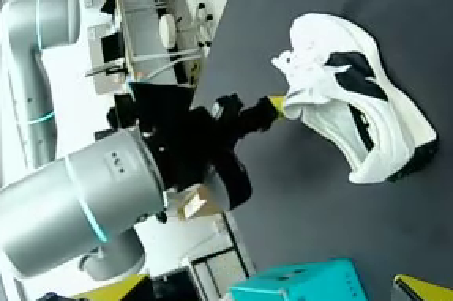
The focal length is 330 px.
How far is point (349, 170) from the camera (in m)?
0.555
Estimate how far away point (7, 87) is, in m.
2.946
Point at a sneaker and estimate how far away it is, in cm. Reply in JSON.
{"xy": [341, 92], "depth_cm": 39.4}
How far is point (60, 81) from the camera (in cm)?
324.6
